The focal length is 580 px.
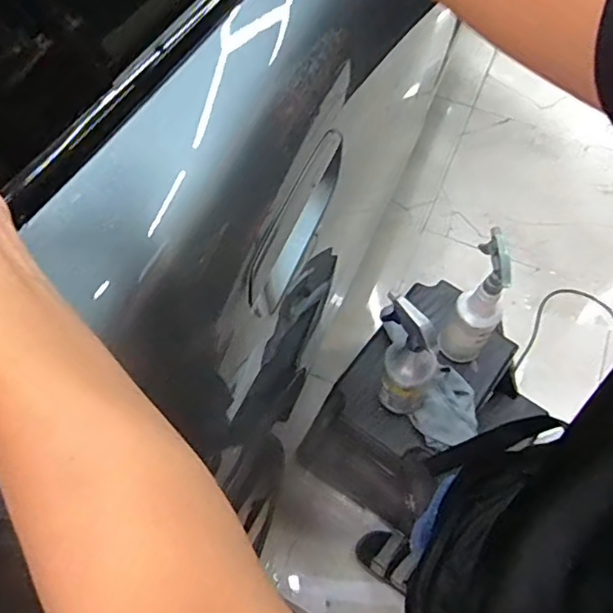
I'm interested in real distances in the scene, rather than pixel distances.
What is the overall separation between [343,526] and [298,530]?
0.387 feet

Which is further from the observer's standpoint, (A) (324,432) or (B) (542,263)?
(B) (542,263)

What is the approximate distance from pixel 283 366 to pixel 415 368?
0.35 meters

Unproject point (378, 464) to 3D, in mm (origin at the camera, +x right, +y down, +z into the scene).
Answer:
(147, 322, 1173)

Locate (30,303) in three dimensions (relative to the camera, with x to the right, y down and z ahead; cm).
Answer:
(-11.7, -0.1, 24.5)

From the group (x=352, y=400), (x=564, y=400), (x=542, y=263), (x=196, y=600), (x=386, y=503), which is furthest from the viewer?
(x=542, y=263)

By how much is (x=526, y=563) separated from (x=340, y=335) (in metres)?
1.33

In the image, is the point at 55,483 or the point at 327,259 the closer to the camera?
the point at 55,483

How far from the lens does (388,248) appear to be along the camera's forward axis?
204.9cm

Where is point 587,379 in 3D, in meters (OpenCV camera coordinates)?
(0.802, 0.208, 1.641)

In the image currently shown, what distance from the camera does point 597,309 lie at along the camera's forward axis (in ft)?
5.71

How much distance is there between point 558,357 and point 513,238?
1.482 ft

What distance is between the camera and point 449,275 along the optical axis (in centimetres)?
176.4

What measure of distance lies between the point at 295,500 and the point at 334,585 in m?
0.22

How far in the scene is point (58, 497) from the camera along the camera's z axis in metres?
0.20

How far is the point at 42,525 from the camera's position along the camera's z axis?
0.20 metres

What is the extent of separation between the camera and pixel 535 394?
5.340 feet

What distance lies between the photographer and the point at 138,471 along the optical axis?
0.22m

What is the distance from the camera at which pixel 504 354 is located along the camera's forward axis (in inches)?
46.81

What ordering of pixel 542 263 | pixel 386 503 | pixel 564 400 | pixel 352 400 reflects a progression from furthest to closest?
pixel 542 263
pixel 564 400
pixel 386 503
pixel 352 400

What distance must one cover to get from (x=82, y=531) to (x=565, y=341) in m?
1.73

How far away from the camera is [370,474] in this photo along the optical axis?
1.22 metres

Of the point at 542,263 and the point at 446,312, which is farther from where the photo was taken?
the point at 542,263
